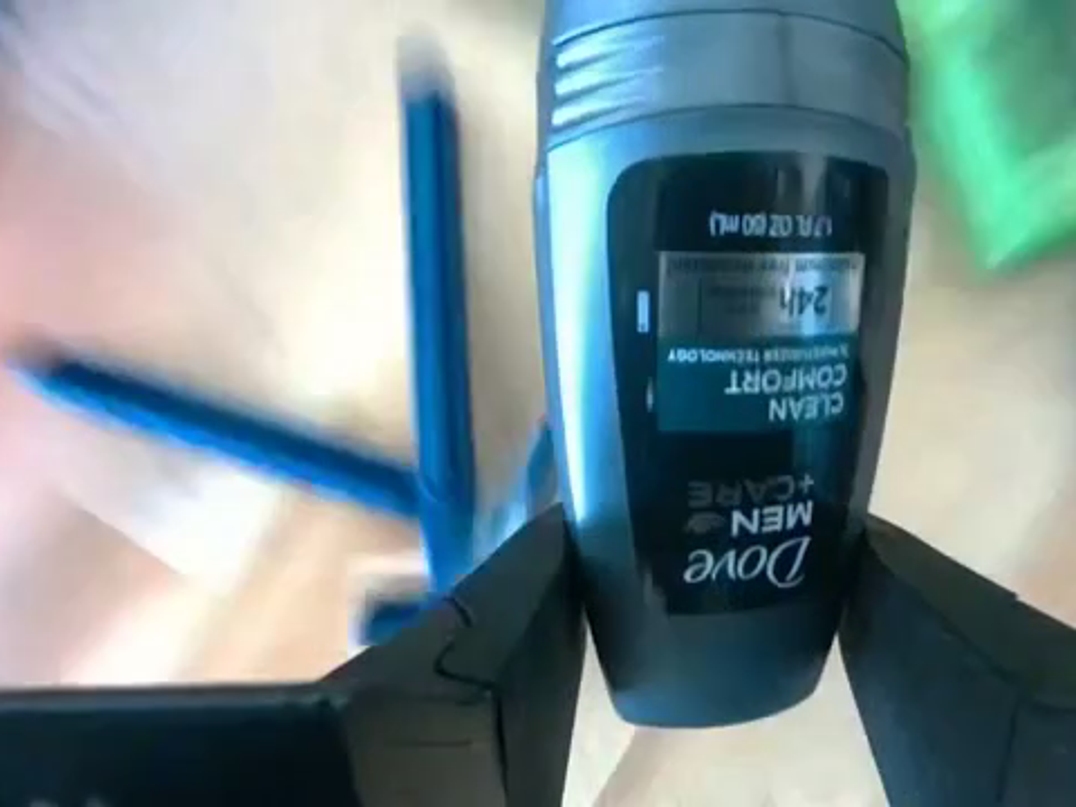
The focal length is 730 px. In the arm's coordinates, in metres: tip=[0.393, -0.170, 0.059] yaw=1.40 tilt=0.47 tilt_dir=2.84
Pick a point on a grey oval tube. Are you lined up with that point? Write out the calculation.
Grey oval tube: at (718, 337)
Going straight down, the gripper lands at: (707, 536)
Offset right in the image ~ -0.006 m
Offset up in the image ~ 0.022 m
Image right, in the arm's axes = (cos(yaw), sin(yaw)) = (cos(1.40), sin(1.40)) = (0.170, 0.985)
Image up, in the arm's axes = (-sin(yaw), cos(yaw)) = (-0.985, 0.170)
Move = offset right * image right + offset up * image up = -0.006 * (0.170, 0.985) + 0.022 * (-0.985, 0.170) = (-0.023, -0.002) m
Target = tip + move = (0.393, -0.170) + (-0.023, -0.002) = (0.370, -0.172) m
Distance to move = sqrt((-0.023)**2 + (-0.002)**2) = 0.023 m
Lined up (within 0.02 m)? 0.023 >= 0.02, so no
